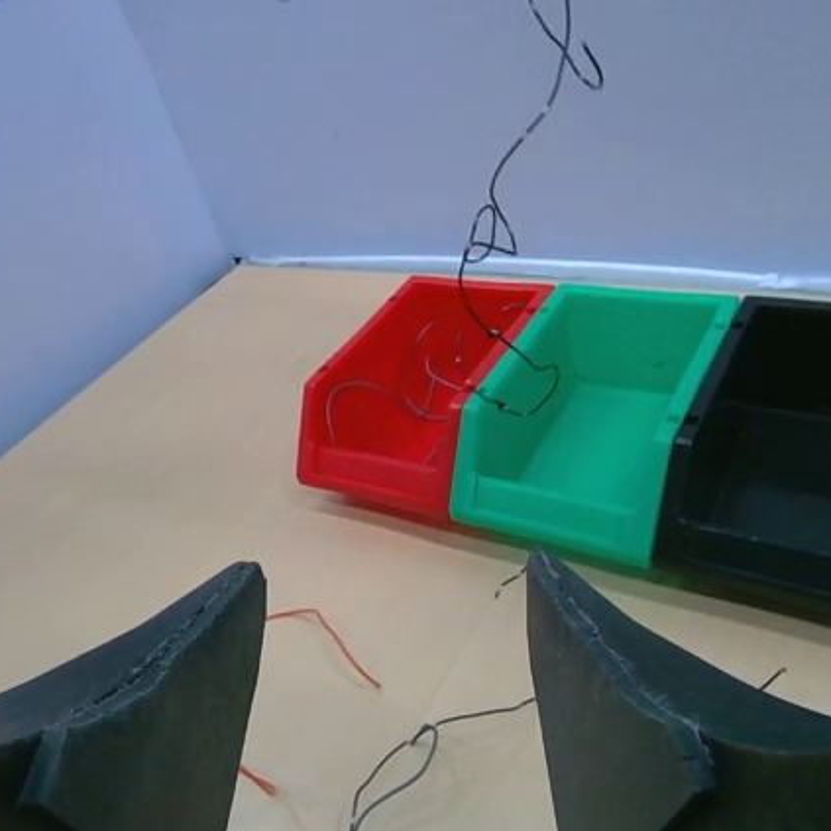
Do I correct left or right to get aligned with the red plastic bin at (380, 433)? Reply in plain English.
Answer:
From what I can see, left.
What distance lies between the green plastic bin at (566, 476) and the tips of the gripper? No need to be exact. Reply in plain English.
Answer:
The fingertips are 14 inches from the green plastic bin at (566, 476).
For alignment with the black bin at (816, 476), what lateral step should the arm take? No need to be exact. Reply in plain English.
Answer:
Around 9 inches right.
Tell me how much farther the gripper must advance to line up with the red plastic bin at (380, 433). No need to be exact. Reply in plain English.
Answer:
The red plastic bin at (380, 433) is 12 inches ahead.
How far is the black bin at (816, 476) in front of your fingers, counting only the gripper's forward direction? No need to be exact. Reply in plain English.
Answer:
Roughly 8 inches ahead of the tips.
